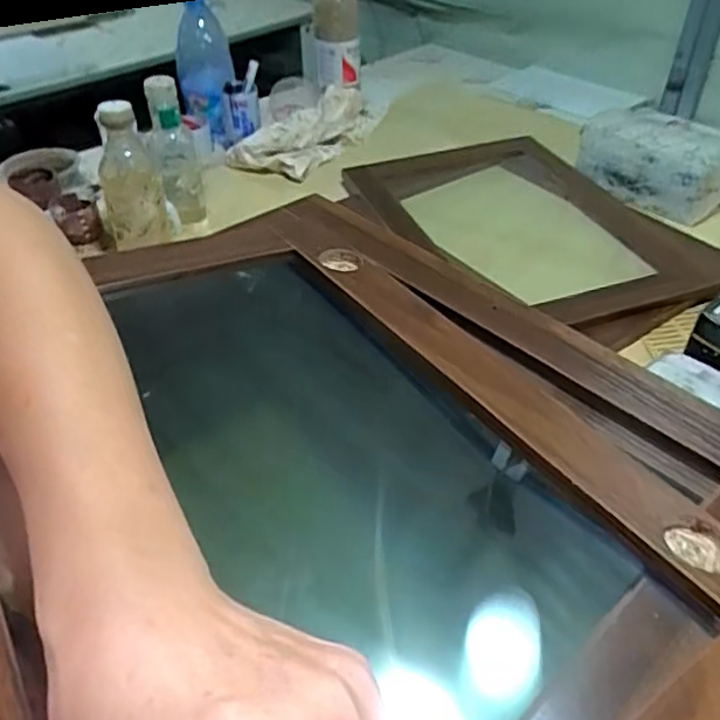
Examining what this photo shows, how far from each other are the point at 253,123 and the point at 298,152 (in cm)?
8.9

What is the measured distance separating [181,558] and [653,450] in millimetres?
300

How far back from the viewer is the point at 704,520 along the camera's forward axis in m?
0.33

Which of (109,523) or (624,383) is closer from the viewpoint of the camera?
(109,523)

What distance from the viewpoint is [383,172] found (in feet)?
3.29

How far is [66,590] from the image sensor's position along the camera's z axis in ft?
0.62

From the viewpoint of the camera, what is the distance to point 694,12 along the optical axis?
1116 millimetres

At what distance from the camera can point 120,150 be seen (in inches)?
32.15

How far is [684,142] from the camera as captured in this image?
91.9 cm

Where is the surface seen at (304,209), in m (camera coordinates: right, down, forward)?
(-0.051, -0.138, 0.600)

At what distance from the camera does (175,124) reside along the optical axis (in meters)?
0.91

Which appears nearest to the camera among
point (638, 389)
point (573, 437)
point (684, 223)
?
point (573, 437)

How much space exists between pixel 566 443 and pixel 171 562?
24.1 centimetres

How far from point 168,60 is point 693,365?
1.19 metres

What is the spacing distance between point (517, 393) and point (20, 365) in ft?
0.92

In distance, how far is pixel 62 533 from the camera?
0.654 ft

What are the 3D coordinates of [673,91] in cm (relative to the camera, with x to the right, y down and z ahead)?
(56.9, -48.6, 117.8)

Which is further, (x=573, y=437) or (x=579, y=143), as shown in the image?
(x=579, y=143)

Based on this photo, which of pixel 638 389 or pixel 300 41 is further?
pixel 300 41

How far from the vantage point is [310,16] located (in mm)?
1437

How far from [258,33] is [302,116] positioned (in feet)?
2.23

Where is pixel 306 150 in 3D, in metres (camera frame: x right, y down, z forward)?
(-0.093, -0.368, 1.141)

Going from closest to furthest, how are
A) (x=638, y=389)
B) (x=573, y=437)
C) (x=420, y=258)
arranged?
(x=573, y=437), (x=638, y=389), (x=420, y=258)
